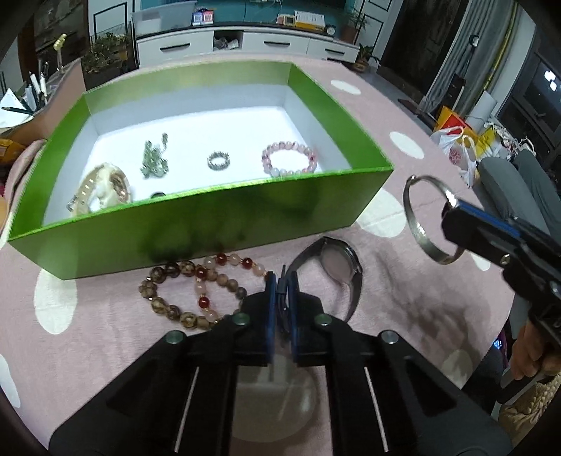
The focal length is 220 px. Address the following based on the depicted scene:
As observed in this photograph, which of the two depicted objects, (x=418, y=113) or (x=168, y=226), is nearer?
(x=168, y=226)

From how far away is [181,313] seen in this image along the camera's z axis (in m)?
0.123

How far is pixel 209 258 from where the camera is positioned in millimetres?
146

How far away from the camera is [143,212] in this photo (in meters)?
0.087

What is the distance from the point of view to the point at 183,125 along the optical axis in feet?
0.736

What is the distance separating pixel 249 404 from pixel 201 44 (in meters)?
1.891

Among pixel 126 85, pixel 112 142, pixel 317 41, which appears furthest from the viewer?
pixel 317 41

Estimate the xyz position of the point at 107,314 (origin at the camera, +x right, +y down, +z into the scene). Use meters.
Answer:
(-0.128, 0.068, 0.110)

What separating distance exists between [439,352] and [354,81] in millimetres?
562

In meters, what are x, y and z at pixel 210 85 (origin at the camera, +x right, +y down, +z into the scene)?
(-0.085, -0.166, 0.214)

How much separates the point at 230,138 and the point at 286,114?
95mm

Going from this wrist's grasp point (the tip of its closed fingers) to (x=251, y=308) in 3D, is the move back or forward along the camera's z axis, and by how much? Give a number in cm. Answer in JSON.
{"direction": "back", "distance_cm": 4.2}

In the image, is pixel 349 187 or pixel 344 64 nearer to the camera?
pixel 349 187

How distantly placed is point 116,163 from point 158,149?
2.04 inches

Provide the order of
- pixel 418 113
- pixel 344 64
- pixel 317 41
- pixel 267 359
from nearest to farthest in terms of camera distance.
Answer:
pixel 267 359, pixel 317 41, pixel 418 113, pixel 344 64

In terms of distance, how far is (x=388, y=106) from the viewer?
386mm

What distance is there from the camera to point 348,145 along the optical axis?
0.545 feet

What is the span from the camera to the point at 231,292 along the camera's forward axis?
5.51 inches

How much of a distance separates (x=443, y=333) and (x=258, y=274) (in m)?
0.185

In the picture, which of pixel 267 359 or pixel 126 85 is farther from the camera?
pixel 126 85

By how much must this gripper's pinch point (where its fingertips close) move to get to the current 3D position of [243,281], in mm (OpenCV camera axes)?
(-26, 6, 15)

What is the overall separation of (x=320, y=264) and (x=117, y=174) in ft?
0.592

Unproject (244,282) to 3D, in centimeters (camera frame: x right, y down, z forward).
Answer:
(-2.5, 4.2, 14.5)

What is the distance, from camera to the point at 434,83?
1.428 m

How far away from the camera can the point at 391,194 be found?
22.2 cm

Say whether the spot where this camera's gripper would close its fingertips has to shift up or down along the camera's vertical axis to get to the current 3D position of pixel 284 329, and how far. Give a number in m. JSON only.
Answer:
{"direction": "down", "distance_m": 0.036}

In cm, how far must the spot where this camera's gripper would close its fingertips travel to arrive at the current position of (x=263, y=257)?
3.1
